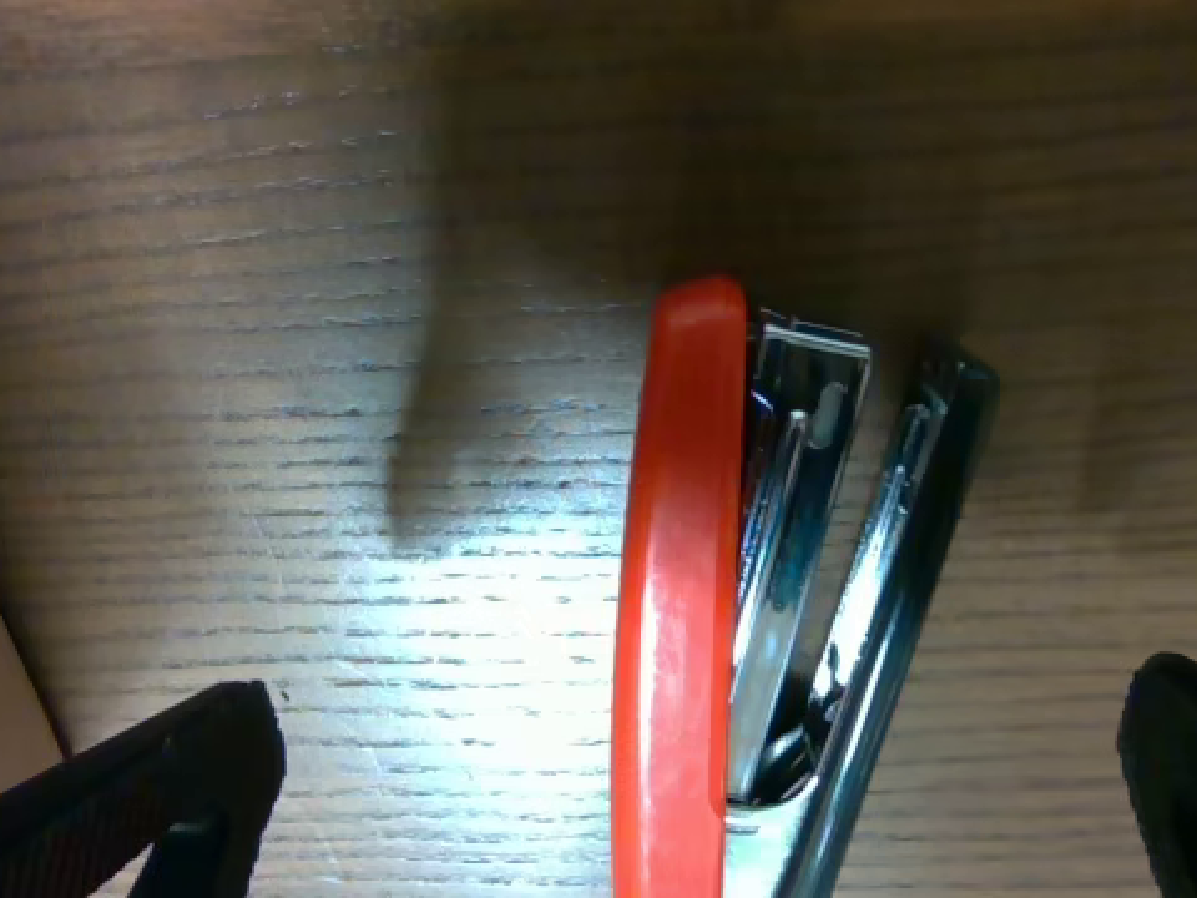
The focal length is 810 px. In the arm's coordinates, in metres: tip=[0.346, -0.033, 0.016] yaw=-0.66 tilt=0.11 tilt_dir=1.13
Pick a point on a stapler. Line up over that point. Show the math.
Stapler: at (749, 734)
Spot straight below the gripper: (672, 727)
Gap right in the picture: about 0.011 m
Gap up in the picture: about -0.011 m
Picture right, in the arm's axes = (cos(yaw), sin(yaw)) = (cos(-0.66), sin(-0.66)) = (0.790, -0.613)
Picture up, in the arm's axes = (-sin(yaw), cos(yaw)) = (0.613, 0.790)
Move = gap right * picture right + gap up * picture up = 0.011 * (0.790, -0.613) + (-0.011) * (0.613, 0.790) = (0.002, -0.015) m
Target = tip + move = (0.346, -0.033) + (0.002, -0.015) = (0.348, -0.048) m
Distance to move = sqrt(0.002^2 + (-0.015)^2) = 0.015 m
Lined up to begin with (within 0.02 m)? 0.015 < 0.02, so yes
